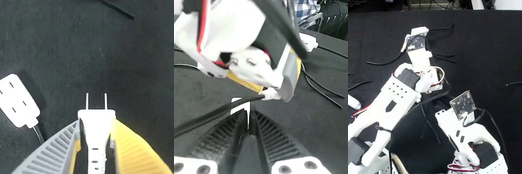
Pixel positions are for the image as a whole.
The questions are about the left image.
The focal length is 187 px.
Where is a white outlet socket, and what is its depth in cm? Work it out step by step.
Position in the image: (13, 105)
Edge pixels: (0, 79), (32, 127)
Apparent size = √((32 − 0)² + (127 − 79)²) = 58 px
Physical size ≈ 5.8 cm
Depth = focal length × physical size / apparent size = 187 × 5.8 / 58 = 18.7 cm
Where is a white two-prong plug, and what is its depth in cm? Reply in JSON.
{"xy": [96, 116], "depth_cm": 12.8}
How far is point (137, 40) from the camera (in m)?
0.246
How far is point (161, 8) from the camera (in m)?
0.254
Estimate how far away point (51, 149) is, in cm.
9.9
